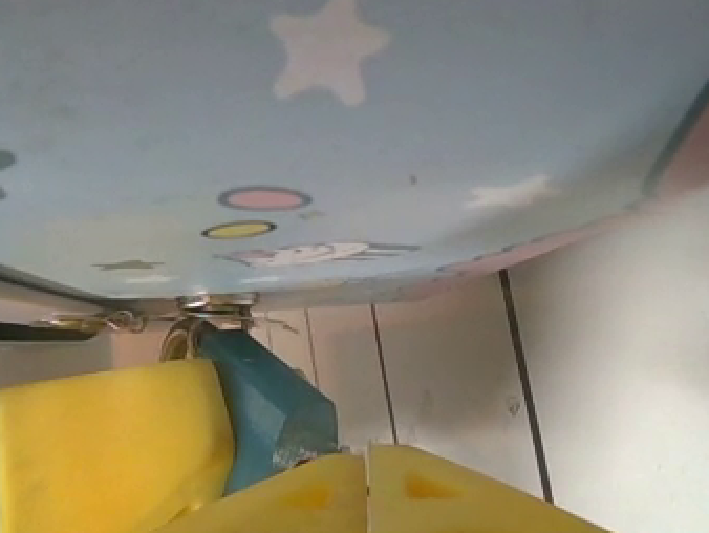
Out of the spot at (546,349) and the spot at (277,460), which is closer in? It's the spot at (277,460).
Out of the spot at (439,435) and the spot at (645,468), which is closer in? It's the spot at (645,468).
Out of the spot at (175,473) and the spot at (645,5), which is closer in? It's the spot at (645,5).
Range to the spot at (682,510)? About 136 millimeters.
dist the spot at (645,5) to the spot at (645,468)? About 104 millimeters.
